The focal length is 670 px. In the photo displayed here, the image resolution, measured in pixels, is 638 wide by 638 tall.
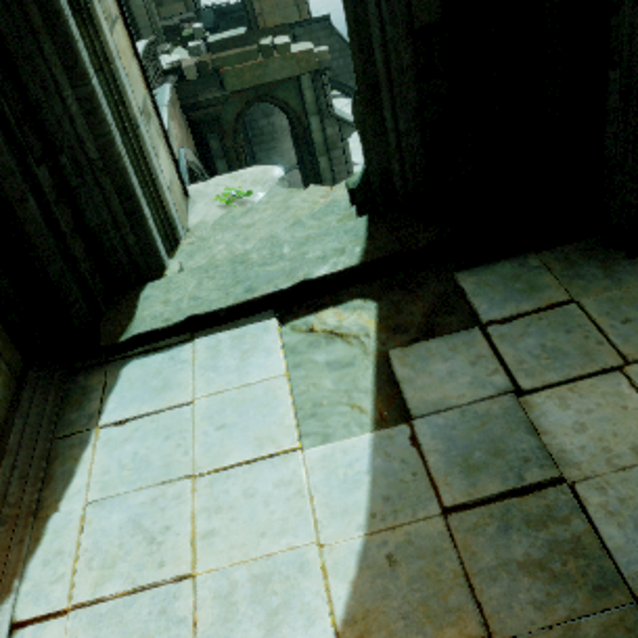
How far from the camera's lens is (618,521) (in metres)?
3.99

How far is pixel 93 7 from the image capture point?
8.73m

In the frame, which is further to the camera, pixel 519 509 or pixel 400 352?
pixel 400 352

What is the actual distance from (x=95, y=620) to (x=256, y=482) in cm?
127

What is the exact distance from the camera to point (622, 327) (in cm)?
516

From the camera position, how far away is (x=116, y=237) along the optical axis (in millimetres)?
6635

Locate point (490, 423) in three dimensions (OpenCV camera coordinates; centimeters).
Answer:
(120, 72, 470)

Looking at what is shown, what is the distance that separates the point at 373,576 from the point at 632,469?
174cm

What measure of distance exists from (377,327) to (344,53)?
2127 cm

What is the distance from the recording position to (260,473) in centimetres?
484

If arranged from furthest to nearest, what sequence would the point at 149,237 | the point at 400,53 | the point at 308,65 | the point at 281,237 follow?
1. the point at 308,65
2. the point at 281,237
3. the point at 149,237
4. the point at 400,53

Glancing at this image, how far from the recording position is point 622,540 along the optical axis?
390 centimetres

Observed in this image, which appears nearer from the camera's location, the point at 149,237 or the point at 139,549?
the point at 139,549

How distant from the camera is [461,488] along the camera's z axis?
435 centimetres

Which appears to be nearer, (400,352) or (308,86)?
(400,352)

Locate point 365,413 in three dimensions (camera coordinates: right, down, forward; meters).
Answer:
(0.35, 0.70, 5.14)

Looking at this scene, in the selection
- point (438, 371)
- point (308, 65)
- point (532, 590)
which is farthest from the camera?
point (308, 65)

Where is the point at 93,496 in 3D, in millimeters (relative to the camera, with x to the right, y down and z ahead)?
(-1641, 1281, 5020)

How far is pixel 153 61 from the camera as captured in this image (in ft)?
61.9

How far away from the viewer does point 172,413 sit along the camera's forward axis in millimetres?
5532

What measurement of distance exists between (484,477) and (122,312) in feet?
12.4

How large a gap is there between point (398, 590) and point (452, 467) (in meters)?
0.90

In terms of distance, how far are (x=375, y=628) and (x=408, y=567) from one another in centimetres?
39
